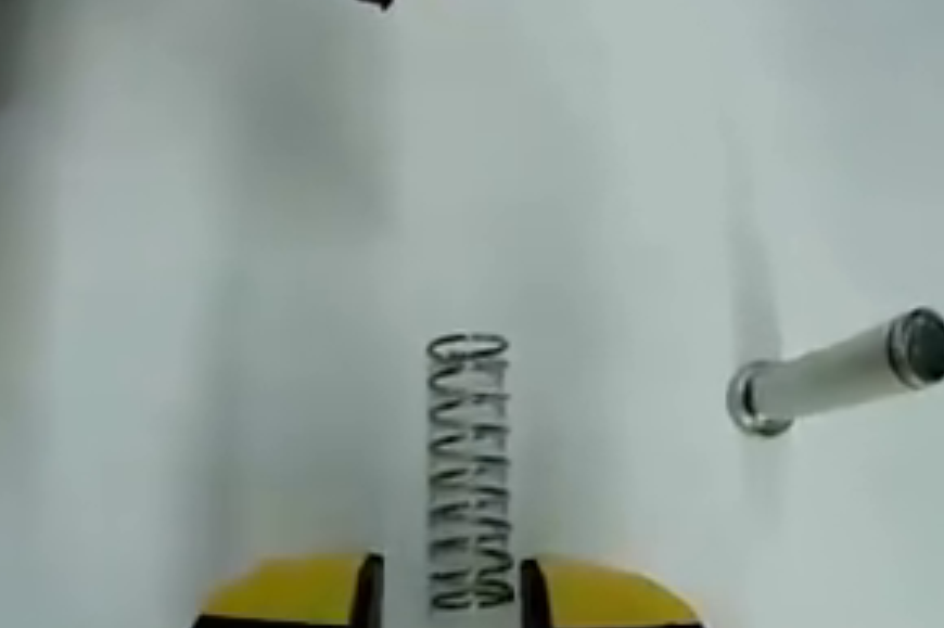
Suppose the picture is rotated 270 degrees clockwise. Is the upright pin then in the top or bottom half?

top

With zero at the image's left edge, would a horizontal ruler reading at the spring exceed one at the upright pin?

no

